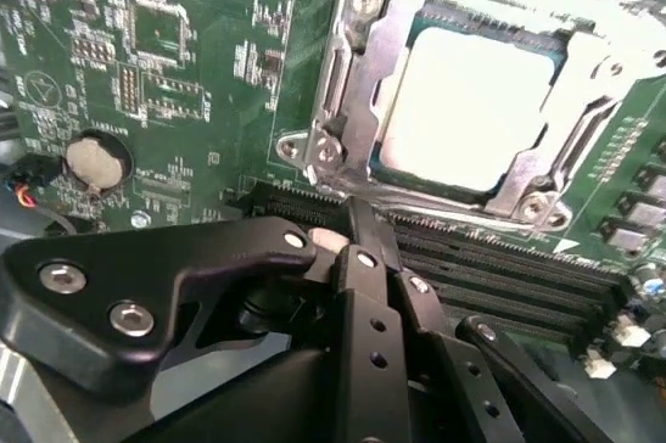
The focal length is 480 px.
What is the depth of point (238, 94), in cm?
15.4
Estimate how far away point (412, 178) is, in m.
0.157
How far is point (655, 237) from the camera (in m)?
0.167
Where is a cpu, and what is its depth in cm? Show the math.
Position in the image: (466, 107)
Opposite edges: (442, 183), (490, 39)
Size in the image = sqrt((490 - 442)^2 + (183 - 39)^2) = 152 px
Actual size ≈ 4.4 cm
Distance = focal length * actual size / size in the image = 480 * 4.4 / 152 = 13.9 cm
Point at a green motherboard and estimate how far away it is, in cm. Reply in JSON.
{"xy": [173, 72], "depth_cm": 15.2}
